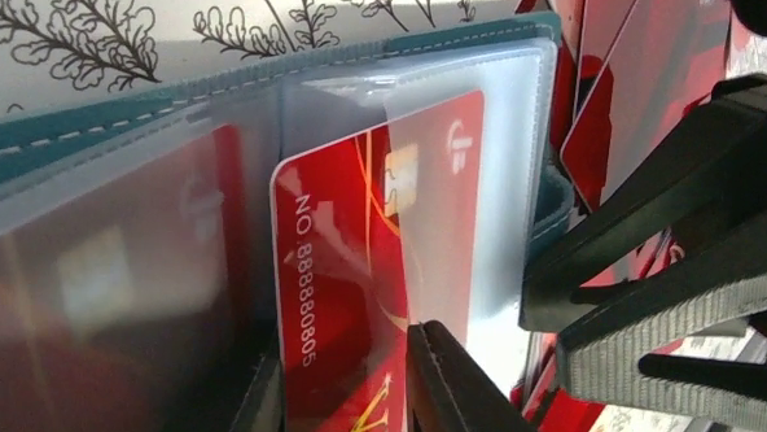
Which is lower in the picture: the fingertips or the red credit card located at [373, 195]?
The fingertips.
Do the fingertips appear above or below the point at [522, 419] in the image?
Above.
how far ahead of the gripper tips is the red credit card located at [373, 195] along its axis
About 0.7 cm.
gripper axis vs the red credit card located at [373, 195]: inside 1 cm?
No.
